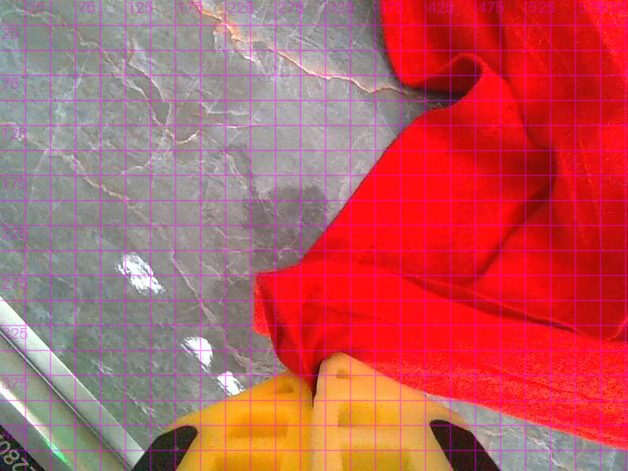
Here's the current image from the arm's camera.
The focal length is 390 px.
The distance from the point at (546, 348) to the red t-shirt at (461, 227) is 0.049 m.
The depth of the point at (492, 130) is 0.131 m.
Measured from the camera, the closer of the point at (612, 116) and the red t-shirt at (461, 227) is the point at (612, 116).
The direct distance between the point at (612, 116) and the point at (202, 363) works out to 0.151 m.
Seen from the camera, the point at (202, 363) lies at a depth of 0.140 m.
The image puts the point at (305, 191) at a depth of 0.139 m.
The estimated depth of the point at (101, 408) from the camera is 0.139 m.
